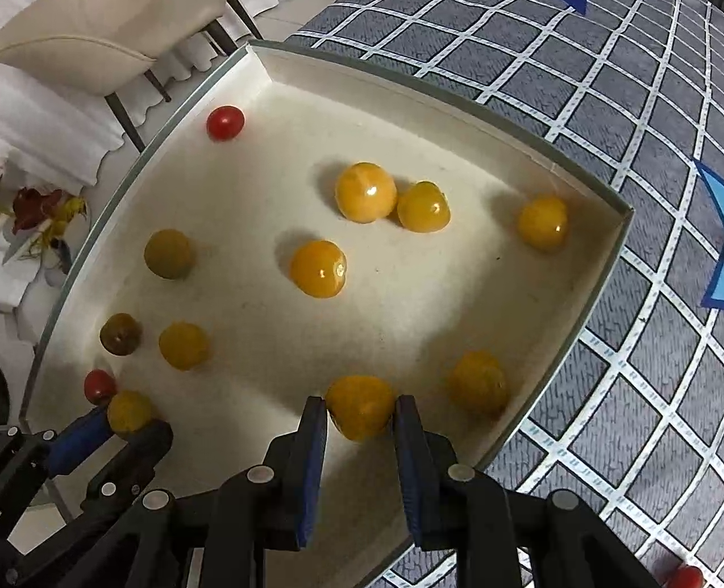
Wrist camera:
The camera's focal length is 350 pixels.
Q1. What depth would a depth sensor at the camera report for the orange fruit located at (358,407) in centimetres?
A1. 11.0 centimetres

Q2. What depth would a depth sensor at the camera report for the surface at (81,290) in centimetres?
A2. 15.7 centimetres

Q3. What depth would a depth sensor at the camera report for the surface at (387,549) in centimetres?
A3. 9.3 centimetres

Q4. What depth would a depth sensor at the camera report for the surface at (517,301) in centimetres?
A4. 12.5 centimetres

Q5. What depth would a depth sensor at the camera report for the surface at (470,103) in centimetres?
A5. 11.5 centimetres

